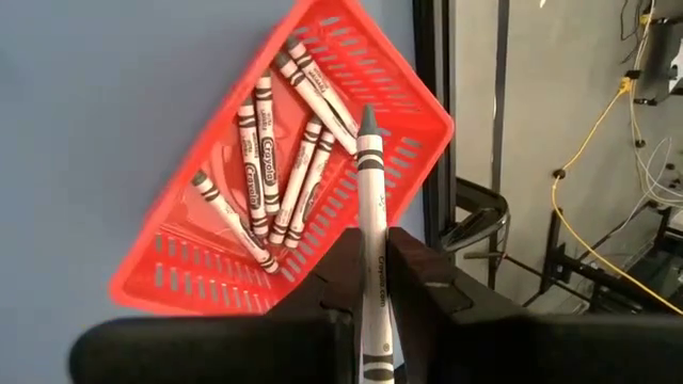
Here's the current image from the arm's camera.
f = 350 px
the red basket at <171, 280> horizontal offset from tool tip: left 8.8 cm
gripper-frame offset to the silver-grey crayon at <371, 203>: left 0.2 cm, up 1.6 cm, back 0.2 cm
Cam view up-or-down from the gripper's centerline for the red basket at <171, 280>: down
gripper advance to level with the red basket at <171, 280>: 3.9 cm
